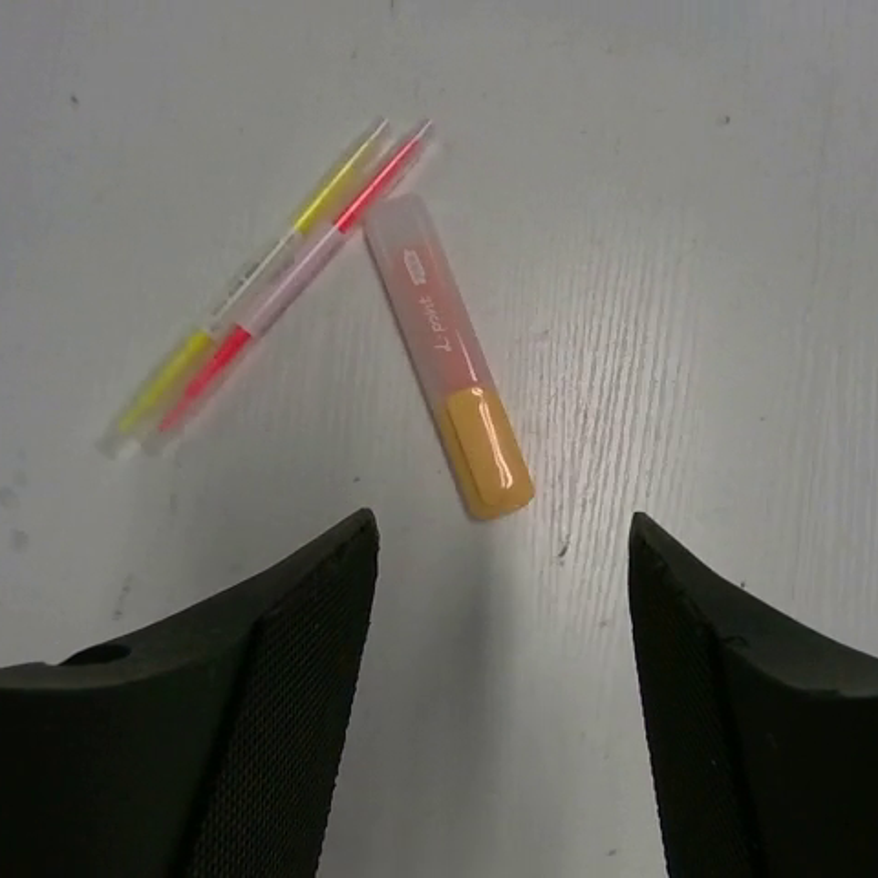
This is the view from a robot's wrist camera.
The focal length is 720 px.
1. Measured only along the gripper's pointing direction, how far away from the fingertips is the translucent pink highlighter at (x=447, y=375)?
3.7 in.
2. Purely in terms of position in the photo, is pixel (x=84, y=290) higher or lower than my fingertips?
Higher.
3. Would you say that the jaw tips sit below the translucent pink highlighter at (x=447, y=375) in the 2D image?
Yes.
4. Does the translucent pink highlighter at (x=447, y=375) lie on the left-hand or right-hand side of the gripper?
Left.
